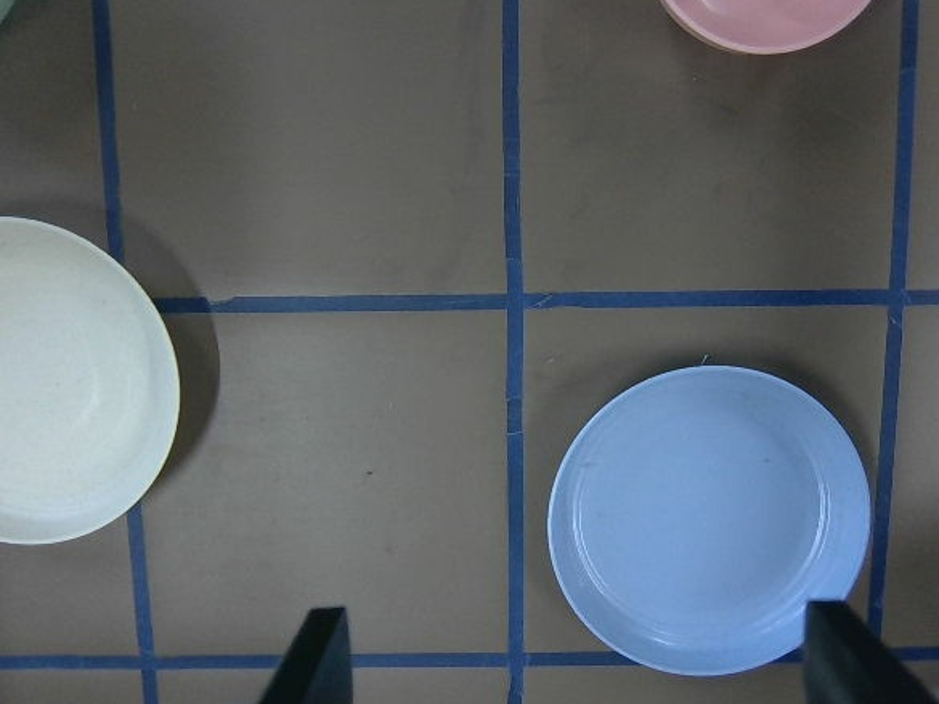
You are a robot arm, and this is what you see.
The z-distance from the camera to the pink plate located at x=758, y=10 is 43.2 cm.
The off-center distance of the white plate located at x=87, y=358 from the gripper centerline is 27.8 cm to the left.
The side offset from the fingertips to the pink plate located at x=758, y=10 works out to 12.5 cm to the right.
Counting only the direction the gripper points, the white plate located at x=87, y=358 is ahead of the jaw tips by 29.7 cm.
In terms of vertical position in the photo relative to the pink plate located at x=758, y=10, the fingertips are further down.
